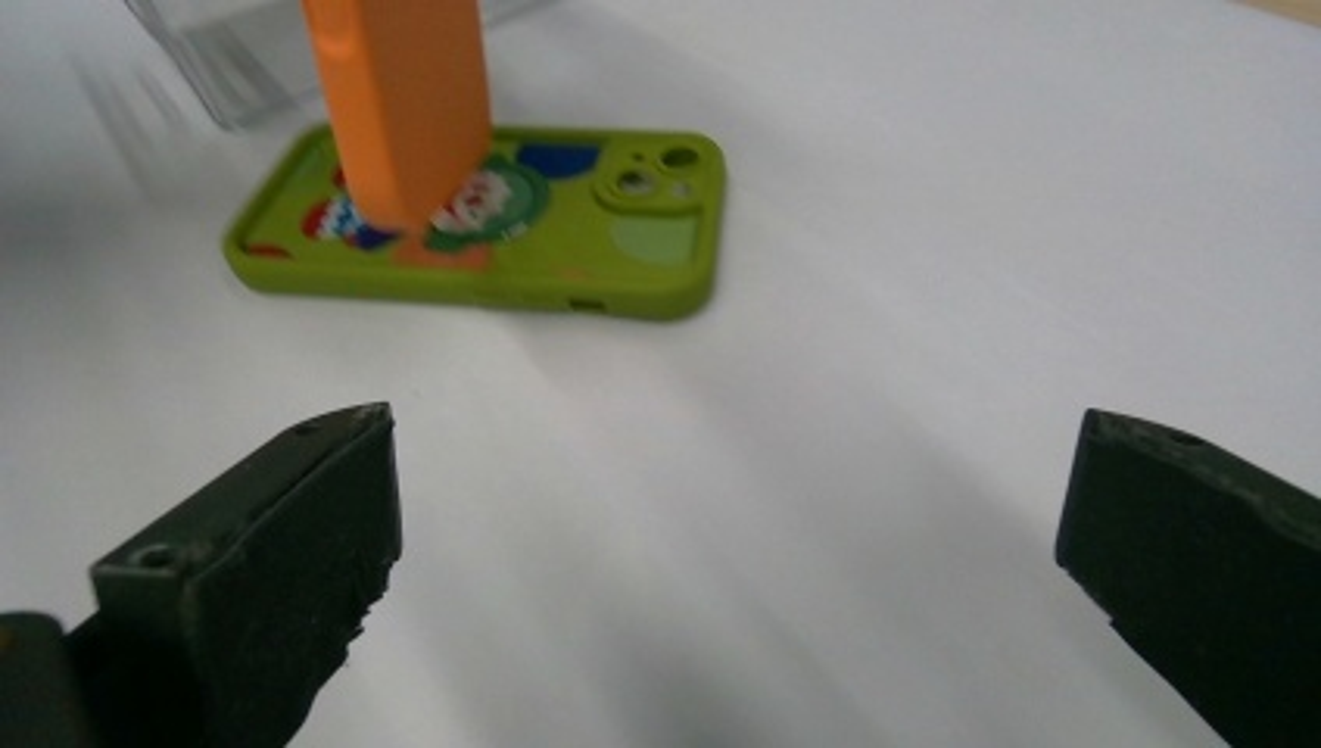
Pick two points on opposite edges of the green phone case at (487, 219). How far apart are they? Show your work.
True size ≈ 15.1 cm
Edge pixels: (242, 213), (718, 226)
Size in pixels = sqrt((718 - 242)^2 + (226 - 213)^2) = 476 px
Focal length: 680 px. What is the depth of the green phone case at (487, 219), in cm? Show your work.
Distance = focal length * true size / size in pixels = 680 * 15.1 / 476 = 21.6 cm
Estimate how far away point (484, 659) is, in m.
0.145
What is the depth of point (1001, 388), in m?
0.180
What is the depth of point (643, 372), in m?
0.188
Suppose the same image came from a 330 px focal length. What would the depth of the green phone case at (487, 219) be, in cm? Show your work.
Distance = focal length * true size / size in pixels = 330 * 15.1 / 476 = 10.5 cm
